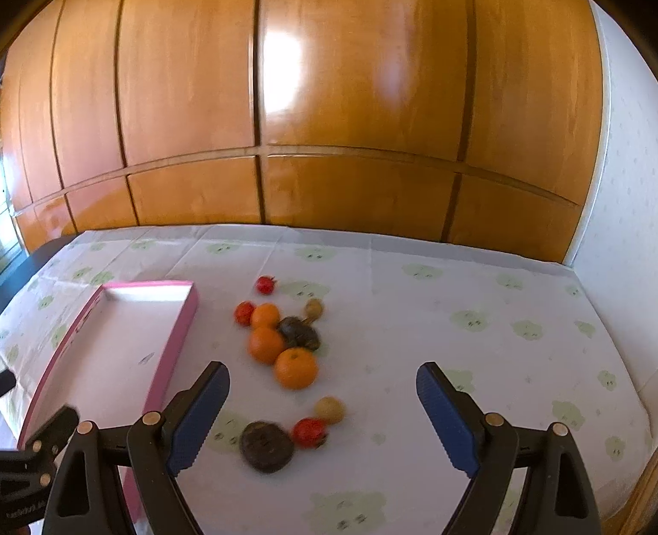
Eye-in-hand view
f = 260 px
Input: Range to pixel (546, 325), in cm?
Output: 31.2 centimeters.
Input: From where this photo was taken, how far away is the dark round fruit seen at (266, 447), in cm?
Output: 16.3 centimeters.
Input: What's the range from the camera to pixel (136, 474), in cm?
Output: 3.6 centimeters.
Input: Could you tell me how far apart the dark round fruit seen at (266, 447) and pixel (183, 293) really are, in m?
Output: 0.240 meters.
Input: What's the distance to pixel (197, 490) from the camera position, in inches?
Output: 5.3 inches.
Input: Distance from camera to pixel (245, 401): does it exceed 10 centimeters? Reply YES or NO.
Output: YES.
